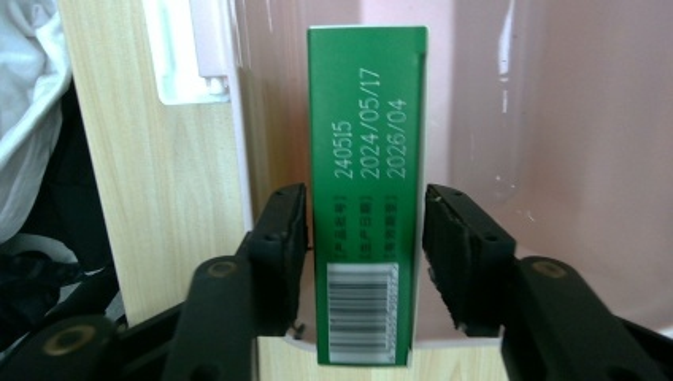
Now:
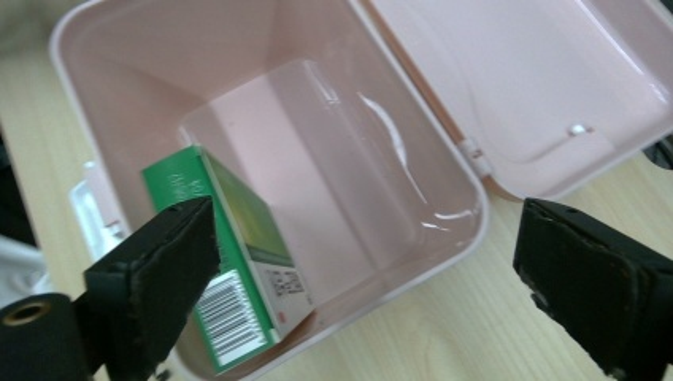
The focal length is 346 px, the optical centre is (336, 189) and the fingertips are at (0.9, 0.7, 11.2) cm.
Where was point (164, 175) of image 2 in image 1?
[349, 62]
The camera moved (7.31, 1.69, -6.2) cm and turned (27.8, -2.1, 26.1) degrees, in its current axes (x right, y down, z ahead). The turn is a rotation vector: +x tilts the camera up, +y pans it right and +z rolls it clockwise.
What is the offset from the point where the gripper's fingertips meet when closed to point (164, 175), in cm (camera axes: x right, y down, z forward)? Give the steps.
Match in image 1: (349, 62)
Lens distortion: small
Corrected for the turn = (349, 62) rotated by (-27.8, 2.1, -26.1) degrees = (343, 234)
Disparity in x = 343 − 164 = 179 px
Pixels from centre = 343 − 336 = 7 px
Depth = (focal length × move right − pixels from centre × move ahead) / disparity = (346 × 7.31 − 7 × (-6.2)) / 179 = (2529.26 − (-43.4)) / 179 = 2572.66 / 179 = 14.4 cm
Right of the camera = (x − centre x) × depth / focal length = (164 − 336) × 14.4 / 346 = -7.2 cm
Down from the camera = (y − centre y) × depth / focal length = (175 − 189) × 14.4 / 346 = -0.6 cm
Offset = (right, down, depth) − fingertips = (-7.2, -0.6, 14.4) − (0.9, 0.7, 11.2) = (-8.1, -1.3, 3.2) cm
Would the fingertips close on that exact spot? no
